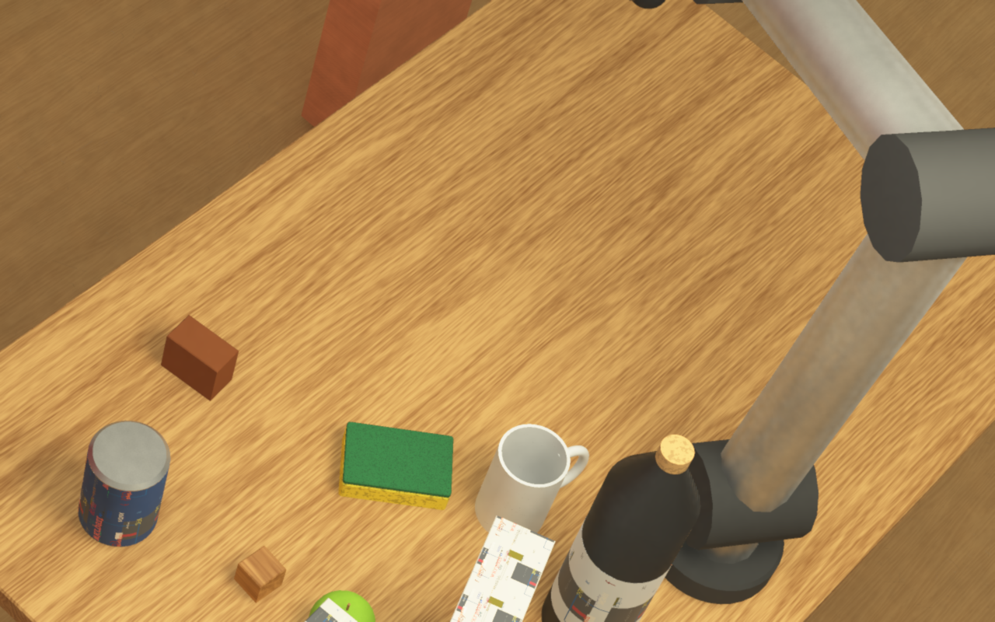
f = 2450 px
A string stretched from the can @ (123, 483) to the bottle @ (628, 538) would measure 45cm.
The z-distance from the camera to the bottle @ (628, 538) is 212cm.
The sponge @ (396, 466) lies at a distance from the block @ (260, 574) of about 18cm.
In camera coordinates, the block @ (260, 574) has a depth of 224cm.
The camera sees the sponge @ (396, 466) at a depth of 234cm.
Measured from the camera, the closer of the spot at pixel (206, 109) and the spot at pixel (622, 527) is the spot at pixel (622, 527).
